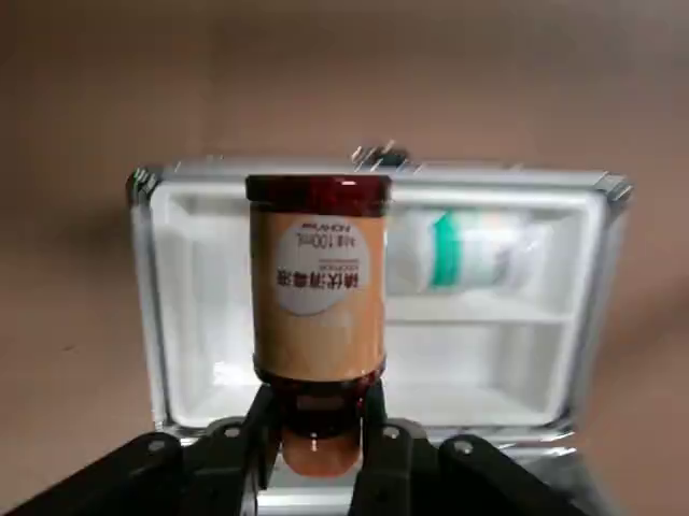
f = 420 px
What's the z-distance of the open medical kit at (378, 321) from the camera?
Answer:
12.5 centimetres
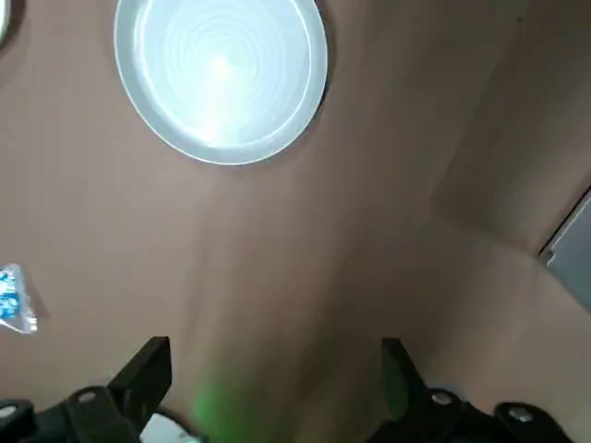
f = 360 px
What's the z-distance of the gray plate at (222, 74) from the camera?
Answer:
32.7 centimetres
